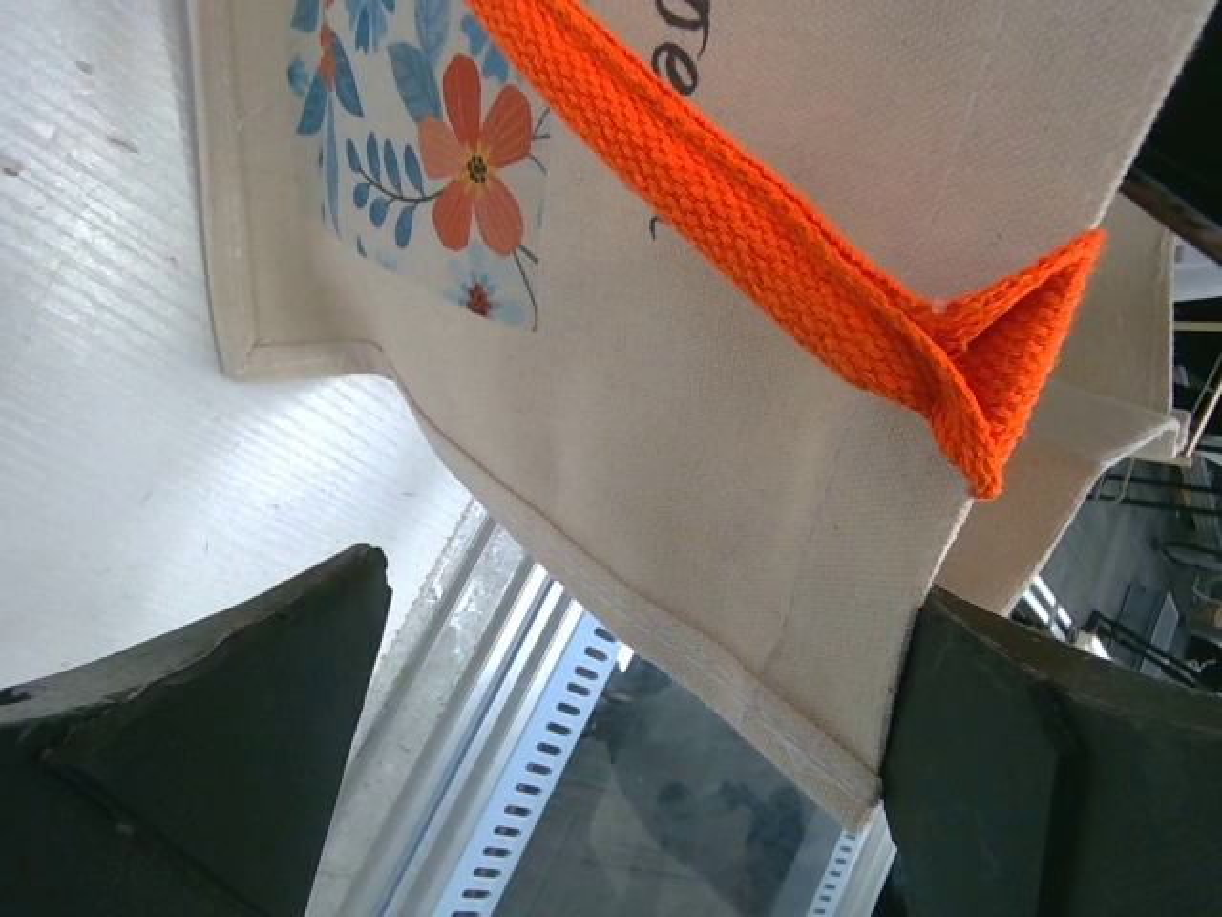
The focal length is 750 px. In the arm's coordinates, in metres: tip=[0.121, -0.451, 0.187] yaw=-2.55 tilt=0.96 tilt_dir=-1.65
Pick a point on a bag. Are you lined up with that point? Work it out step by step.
Bag: at (867, 402)
Going straight down, the gripper lands at: (612, 556)
Offset right in the image ≈ -0.009 m (measured in the arm's xy plane; from this camera angle, the point appears right of the landing spot)
Offset up in the image ≈ 0.036 m
Image right, in the arm's axes = (cos(yaw), sin(yaw)) = (cos(-2.55), sin(-2.55)) = (-0.830, -0.558)
Image up, in the arm's axes = (-sin(yaw), cos(yaw)) = (0.558, -0.830)
Move = offset right · image right + offset up · image up = -0.009 · (-0.830, -0.558) + 0.036 · (0.558, -0.830) = (0.028, -0.025) m
New position = tip + move = (0.121, -0.451) + (0.028, -0.025) = (0.149, -0.476) m
Distance to move = √(0.028² + (-0.025)²) = 0.038 m
Lined up (within 0.02 m)? 0.038 ≥ 0.02, so no
